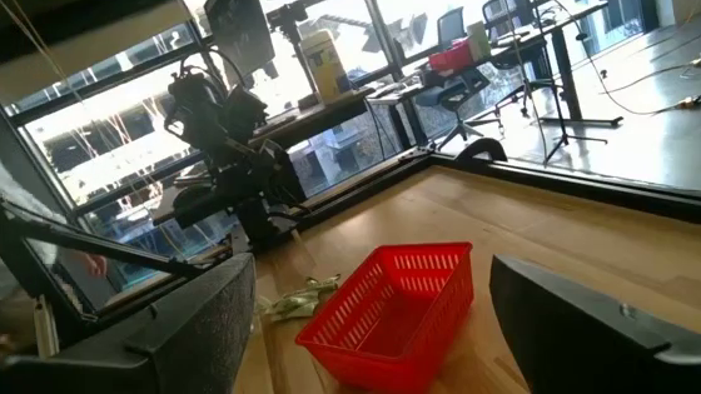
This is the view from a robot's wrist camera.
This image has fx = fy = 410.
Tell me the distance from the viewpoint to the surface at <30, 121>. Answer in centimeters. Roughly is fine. The distance from the camera to the surface at <30, 121> is 269 cm.
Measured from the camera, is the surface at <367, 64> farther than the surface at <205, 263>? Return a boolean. true
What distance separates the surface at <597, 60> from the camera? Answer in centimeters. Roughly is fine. The distance from the camera to the surface at <597, 60> is 381 cm.
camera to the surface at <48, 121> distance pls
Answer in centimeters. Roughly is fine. The surface at <48, 121> lies at roughly 272 cm from the camera.
